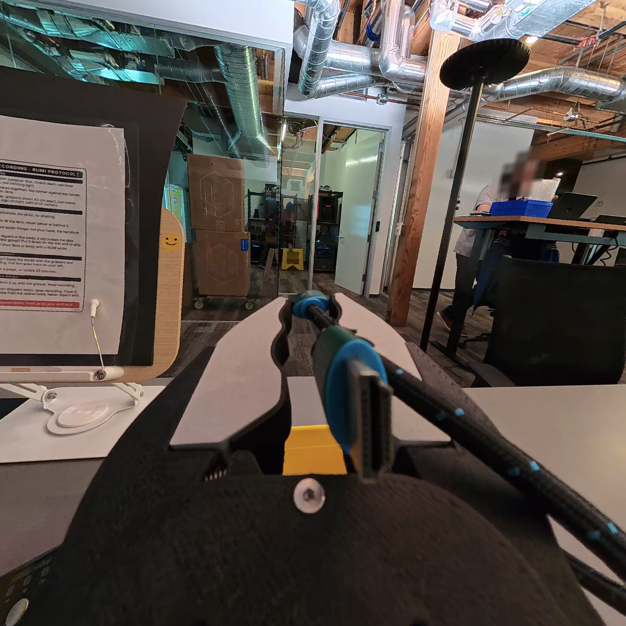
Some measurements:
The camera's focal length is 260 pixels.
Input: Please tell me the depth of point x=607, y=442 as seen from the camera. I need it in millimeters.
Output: roughly 513 mm
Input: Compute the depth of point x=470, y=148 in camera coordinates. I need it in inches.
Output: roughly 173.9 in
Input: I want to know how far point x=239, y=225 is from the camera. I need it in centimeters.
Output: roughly 287.0 cm
